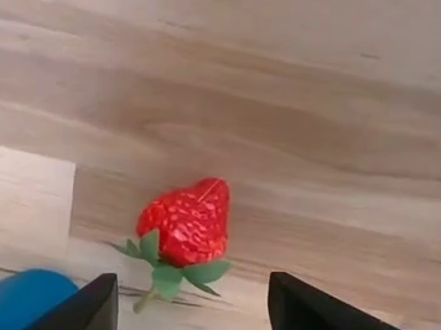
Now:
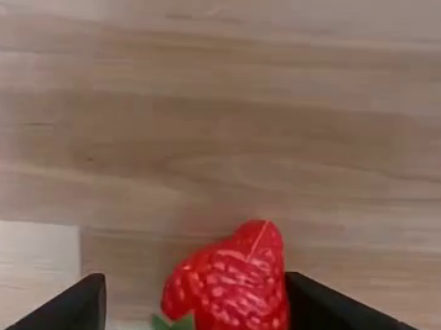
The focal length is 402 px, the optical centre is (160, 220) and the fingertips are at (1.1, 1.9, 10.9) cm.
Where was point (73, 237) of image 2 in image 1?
[71, 172]
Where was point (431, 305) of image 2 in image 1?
[326, 265]
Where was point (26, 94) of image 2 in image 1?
[55, 61]
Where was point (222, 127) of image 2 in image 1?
[189, 106]
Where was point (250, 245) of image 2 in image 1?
[203, 192]
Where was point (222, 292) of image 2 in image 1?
[177, 218]
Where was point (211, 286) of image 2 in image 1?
[171, 213]
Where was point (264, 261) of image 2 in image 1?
[211, 203]
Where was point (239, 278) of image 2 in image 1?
[191, 211]
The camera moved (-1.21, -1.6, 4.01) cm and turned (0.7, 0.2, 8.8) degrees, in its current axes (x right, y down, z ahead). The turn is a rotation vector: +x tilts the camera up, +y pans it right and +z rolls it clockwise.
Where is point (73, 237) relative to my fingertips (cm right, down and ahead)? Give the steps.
Match in image 1: (71, 172)
Lens distortion: small
Without the rotation = (71, 172) rotated by (-0.7, -0.2, -8.8) degrees = (64, 191)
Shift in y = 191 − 237 = -46 px
Pixels from centre = 191 − 220 = -29 px
Depth = (focal length × move down − pixels from centre × move ahead) ÷ shift = (402 × (-1.6) − (-29) × 4.01) ÷ (-46) = (-643.2 − (-116.29)) ÷ (-46) = -526.91 ÷ (-46) = 11.5 cm
Right of the camera = (x − centre x) × depth ÷ focal length = (73 − 160) × 11.5 ÷ 402 = -2.5 cm
Down from the camera = (y − centre y) × depth ÷ focal length = (237 − 220) × 11.5 ÷ 402 = 0.5 cm
Offset = (right, down, depth) − fingertips = (-2.5, 0.5, 11.5) − (1.1, 1.9, 10.9) = (-3.6, -1.4, 0.6) cm
Between the fingers? maybe
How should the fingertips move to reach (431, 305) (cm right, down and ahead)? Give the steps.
Match in image 1: (326, 265)
Lens distortion: small
Without the rotation = (326, 265) rotated by (-0.7, -0.2, -8.8) degrees = (330, 244)
Shift in x = 330 − 431 = -101 px
Pixels from centre = 330 − 160 = 170 px
Depth = (focal length × move right − pixels from centre × move ahead) ÷ shift = (402 × (-1.21) − 170 × 4.01) ÷ (-101) = (-486.42 − 681.7) ÷ (-101) = -1168.12 ÷ (-101) = 11.6 cm
Right of the camera = (x − centre x) × depth ÷ focal length = (431 − 160) × 11.6 ÷ 402 = 7.8 cm
Down from the camera = (y − centre y) × depth ÷ focal length = (305 − 220) × 11.6 ÷ 402 = 2.5 cm
Offset = (right, down, depth) − fingertips = (7.8, 2.5, 11.6) − (1.1, 1.9, 10.9) = (6.7, 0.6, 0.7) cm
Between the fingers? no
